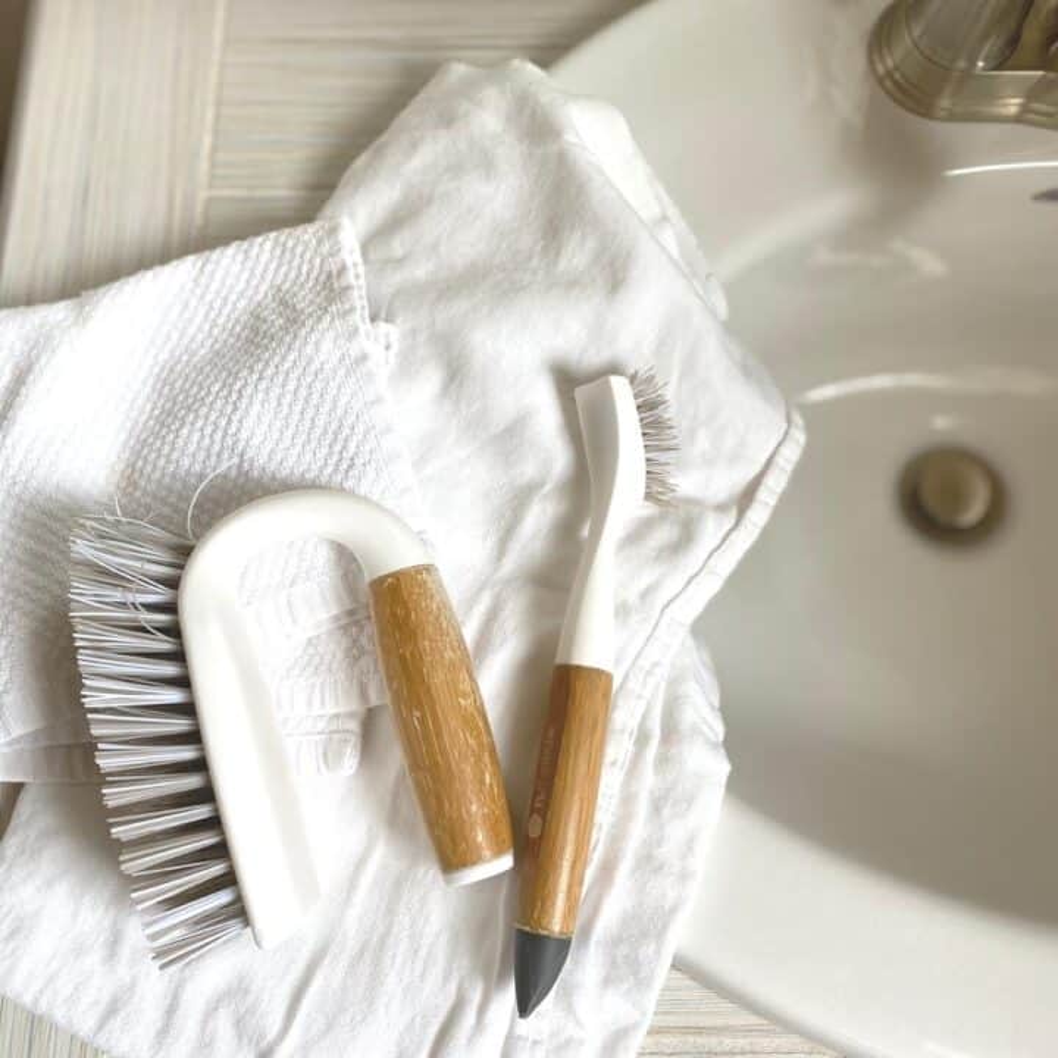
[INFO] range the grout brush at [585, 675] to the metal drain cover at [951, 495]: 13 inches.
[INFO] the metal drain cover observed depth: 29 inches.
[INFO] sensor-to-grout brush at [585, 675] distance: 19 inches.
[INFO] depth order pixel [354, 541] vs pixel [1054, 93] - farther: Pixel [1054, 93].
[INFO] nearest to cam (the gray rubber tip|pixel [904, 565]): The gray rubber tip.
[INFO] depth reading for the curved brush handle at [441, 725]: 18 inches.
